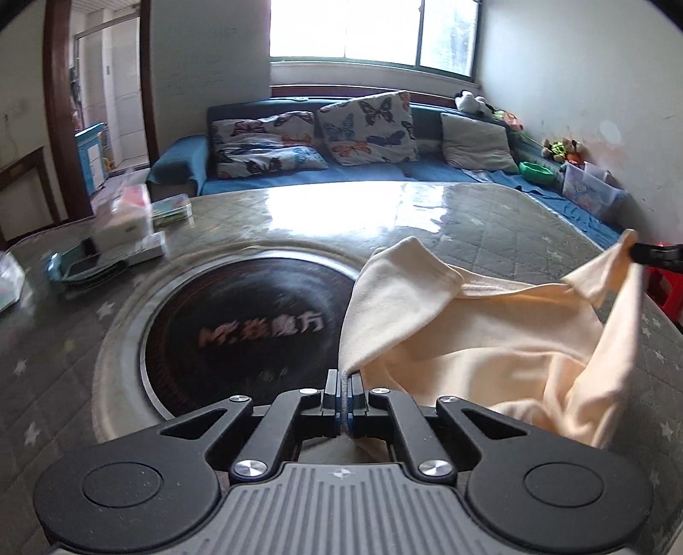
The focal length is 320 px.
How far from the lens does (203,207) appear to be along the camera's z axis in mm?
471

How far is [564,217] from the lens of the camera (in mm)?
1419

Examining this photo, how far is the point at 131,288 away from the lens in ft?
1.013

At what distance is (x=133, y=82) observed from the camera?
2.716 metres

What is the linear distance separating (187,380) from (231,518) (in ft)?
0.717

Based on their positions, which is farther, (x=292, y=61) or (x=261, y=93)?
(x=292, y=61)

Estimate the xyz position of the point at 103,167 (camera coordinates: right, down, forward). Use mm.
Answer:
(-2666, -1468, 2521)

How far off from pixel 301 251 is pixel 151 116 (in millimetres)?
2006

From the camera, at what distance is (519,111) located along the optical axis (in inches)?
84.28

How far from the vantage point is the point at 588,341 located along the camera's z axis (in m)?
0.243

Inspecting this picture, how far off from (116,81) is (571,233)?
4916 mm

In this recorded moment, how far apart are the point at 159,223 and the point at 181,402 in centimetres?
32.6

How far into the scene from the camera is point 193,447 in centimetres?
6.4

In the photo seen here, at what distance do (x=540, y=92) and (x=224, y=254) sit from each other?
2.866 meters

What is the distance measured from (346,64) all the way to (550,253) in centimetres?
258.8

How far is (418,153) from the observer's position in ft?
6.611

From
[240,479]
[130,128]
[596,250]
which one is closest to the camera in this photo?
[240,479]

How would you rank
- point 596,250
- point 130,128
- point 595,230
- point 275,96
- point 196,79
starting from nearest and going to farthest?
1. point 596,250
2. point 595,230
3. point 196,79
4. point 275,96
5. point 130,128

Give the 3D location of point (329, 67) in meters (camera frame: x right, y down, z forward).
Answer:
(-0.114, -1.942, 2.119)

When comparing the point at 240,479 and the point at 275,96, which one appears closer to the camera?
the point at 240,479

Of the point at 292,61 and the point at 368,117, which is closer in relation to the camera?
the point at 368,117

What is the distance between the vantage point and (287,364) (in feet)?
0.832

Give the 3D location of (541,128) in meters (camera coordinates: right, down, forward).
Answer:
(1.662, -1.437, 1.973)
